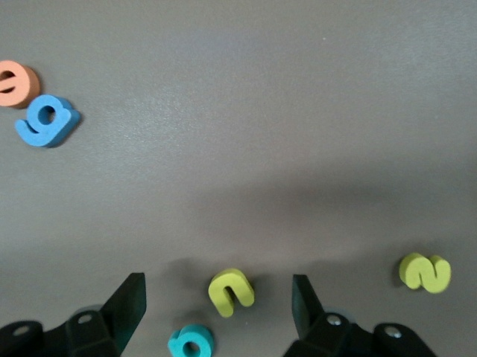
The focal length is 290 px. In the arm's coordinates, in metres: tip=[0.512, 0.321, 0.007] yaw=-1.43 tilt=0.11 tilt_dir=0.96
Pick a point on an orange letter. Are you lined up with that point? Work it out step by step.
Orange letter: pixel (19, 79)
Where the gripper would land: (222, 280)
Offset right in the image ≈ -0.117 m
Offset up in the image ≈ 0.120 m
Image right, in the arm's axes = (cos(yaw), sin(yaw)) = (cos(-1.43), sin(-1.43)) = (0.140, -0.990)
Image up, in the arm's axes = (-sin(yaw), cos(yaw)) = (0.990, 0.140)
Move = offset right × image right + offset up × image up = -0.117 × (0.140, -0.990) + 0.120 × (0.990, 0.140) = (0.102, 0.133) m
New position = tip + move = (0.512, 0.321) + (0.102, 0.133) = (0.614, 0.454) m
Distance to move = √(0.102² + 0.133²) = 0.168 m
Lined up (within 0.02 m)? 0.168 ≥ 0.02, so no
